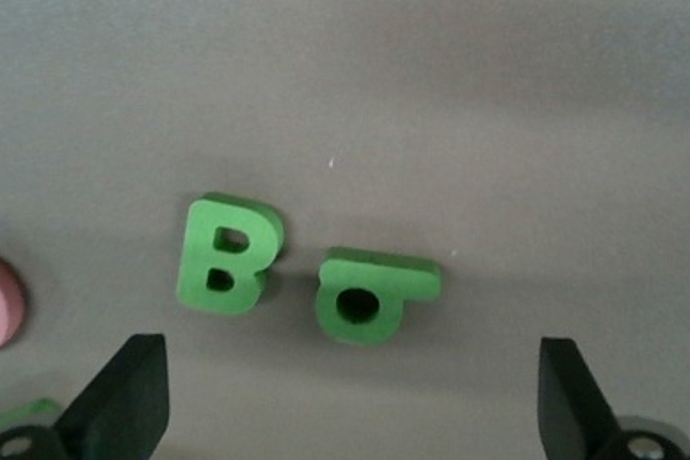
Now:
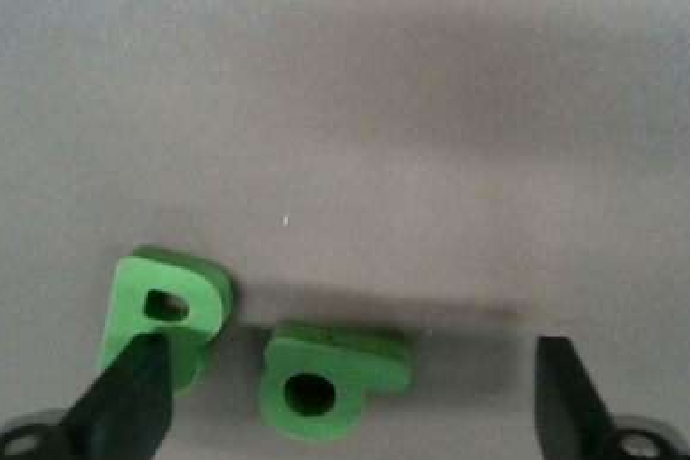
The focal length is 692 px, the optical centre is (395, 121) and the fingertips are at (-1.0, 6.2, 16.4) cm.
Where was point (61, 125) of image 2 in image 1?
[142, 92]
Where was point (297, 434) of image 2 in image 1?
[349, 339]
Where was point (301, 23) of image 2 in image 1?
out of view
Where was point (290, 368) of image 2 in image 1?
[340, 284]
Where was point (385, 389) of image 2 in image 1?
[420, 299]
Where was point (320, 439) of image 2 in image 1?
[368, 343]
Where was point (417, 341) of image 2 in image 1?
[446, 258]
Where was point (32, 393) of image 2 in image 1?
[126, 319]
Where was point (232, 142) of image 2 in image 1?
[283, 100]
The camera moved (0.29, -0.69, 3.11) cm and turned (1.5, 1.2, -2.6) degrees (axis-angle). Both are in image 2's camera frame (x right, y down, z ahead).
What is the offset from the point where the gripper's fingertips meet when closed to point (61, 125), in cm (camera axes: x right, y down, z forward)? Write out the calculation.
In image 1: (142, 92)
Lens distortion: small
Without the rotation = (142, 92) rotated by (-1.5, -1.2, 2.6) degrees = (127, 98)
Shift in x = 127 − 61 = 66 px
Pixels from centre = 127 − 395 = -268 px
Depth = (focal length × move right − pixels from centre × move ahead) / shift = (692 × 0.29 − (-268) × 3.11) / 66 = (200.68 − (-833.48)) / 66 = 1034.16 / 66 = 15.7 cm
Right of the camera = (x − centre x) × depth / focal length = (61 − 395) × 15.7 / 692 = -7.6 cm
Down from the camera = (y − centre y) × depth / focal length = (125 − 121) × 15.7 / 692 = 0.1 cm
Offset = (right, down, depth) − fingertips = (-7.6, 0.1, 15.7) − (-1.0, 6.2, 16.4) = (-6.6, -6.1, -0.7) cm
Between the fingers? no
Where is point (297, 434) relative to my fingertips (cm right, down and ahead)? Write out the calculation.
In image 1: (349, 339)
Lens distortion: small
Without the rotation = (349, 339) rotated by (-1.5, -1.2, 2.6) degrees = (324, 357)
Shift in y = 357 − 434 = -77 px
Pixels from centre = 357 − 121 = 236 px
Depth = (focal length × move down − pixels from centre × move ahead) / shift = (692 × (-0.69) − 236 × 3.11) / (-77) = (-477.48 − 733.96) / (-77) = -1211.44 / (-77) = 15.7 cm
Right of the camera = (x − centre x) × depth / focal length = (297 − 395) × 15.7 / 692 = -2.2 cm
Down from the camera = (y − centre y) × depth / focal length = (434 − 121) × 15.7 / 692 = 7.1 cm
Offset = (right, down, depth) − fingertips = (-2.2, 7.1, 15.7) − (-1.0, 6.2, 16.4) = (-1.2, 0.9, -0.7) cm
Between the fingers? yes
